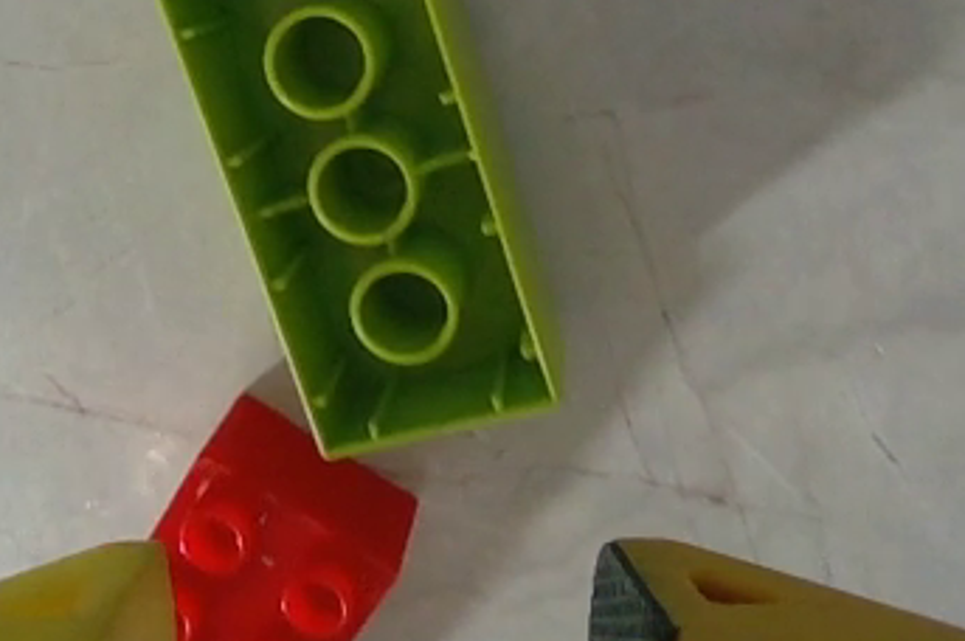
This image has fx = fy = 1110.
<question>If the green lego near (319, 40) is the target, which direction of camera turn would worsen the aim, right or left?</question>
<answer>right</answer>
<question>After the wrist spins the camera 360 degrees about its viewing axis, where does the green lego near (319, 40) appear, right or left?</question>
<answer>left</answer>
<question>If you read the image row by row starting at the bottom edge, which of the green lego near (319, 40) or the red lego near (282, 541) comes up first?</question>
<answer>the red lego</answer>
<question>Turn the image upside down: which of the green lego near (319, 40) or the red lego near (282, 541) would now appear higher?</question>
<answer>the red lego</answer>
